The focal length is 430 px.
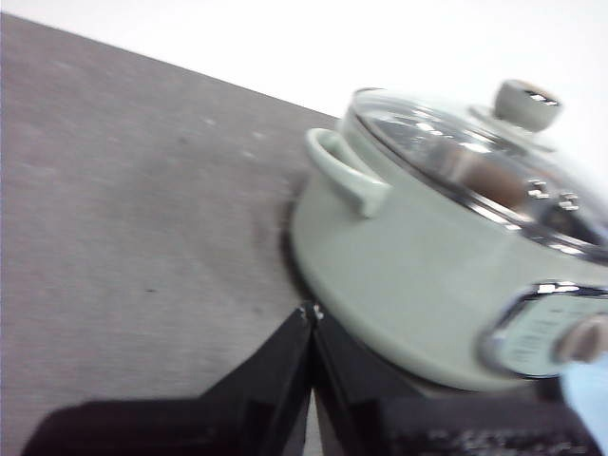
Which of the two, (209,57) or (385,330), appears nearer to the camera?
(385,330)

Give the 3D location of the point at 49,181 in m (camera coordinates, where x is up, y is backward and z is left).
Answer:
(0.037, -0.343, 0.206)

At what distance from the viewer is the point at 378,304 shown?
278 millimetres

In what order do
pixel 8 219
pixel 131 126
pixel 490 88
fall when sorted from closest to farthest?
pixel 8 219, pixel 131 126, pixel 490 88

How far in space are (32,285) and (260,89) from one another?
1.964 feet

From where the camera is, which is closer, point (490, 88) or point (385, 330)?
point (385, 330)

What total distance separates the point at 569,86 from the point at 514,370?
2.550 feet

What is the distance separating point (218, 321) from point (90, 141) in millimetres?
245

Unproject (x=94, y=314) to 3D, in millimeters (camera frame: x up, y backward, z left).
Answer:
(-51, -257, 128)

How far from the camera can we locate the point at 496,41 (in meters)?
0.77

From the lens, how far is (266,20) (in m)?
0.71

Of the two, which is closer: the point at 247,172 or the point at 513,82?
the point at 513,82

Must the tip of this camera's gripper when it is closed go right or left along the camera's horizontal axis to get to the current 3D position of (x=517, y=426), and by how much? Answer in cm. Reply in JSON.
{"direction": "right", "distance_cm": 2.5}

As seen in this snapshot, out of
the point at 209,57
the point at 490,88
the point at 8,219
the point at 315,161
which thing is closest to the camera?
the point at 315,161

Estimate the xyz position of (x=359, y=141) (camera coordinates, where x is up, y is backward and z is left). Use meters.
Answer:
(0.057, -0.281, -0.032)

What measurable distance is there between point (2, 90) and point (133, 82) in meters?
0.17

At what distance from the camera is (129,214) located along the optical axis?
1.136 ft

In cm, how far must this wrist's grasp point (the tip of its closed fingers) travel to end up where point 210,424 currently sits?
8.0

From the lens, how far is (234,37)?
2.348 feet

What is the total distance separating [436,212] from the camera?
0.799ft

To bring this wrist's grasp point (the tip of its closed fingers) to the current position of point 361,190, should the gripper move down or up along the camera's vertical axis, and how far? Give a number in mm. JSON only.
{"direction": "up", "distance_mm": 50}

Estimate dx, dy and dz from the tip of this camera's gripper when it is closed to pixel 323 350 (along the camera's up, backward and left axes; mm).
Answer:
(-2, 32, -3)

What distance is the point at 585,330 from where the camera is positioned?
25.8 centimetres

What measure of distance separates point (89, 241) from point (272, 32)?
54.1 cm

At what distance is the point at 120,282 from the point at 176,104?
353mm

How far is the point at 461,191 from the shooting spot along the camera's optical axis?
0.782 ft

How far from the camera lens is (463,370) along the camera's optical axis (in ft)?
0.91
